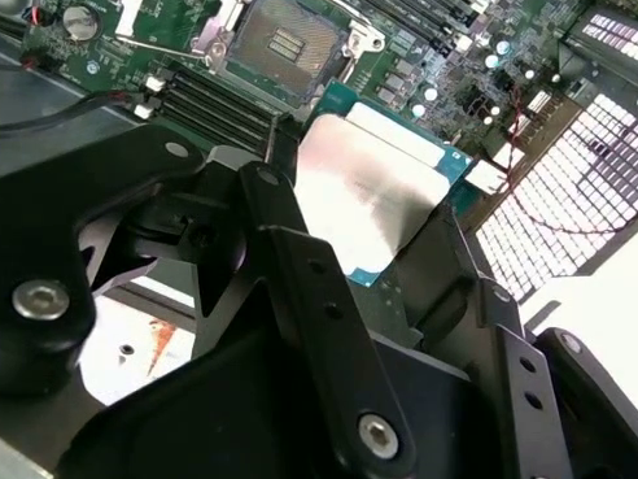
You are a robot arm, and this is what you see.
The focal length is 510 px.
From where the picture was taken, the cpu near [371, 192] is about 5.7 in away.
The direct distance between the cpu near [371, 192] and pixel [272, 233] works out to 2.3 in.
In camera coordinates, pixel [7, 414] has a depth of 2.4 in.
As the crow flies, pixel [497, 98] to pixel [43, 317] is 12.4 in.
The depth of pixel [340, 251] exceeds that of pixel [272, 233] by 2.4 in.
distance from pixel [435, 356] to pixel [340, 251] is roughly 1.8 in
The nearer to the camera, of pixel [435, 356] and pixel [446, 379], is pixel [446, 379].
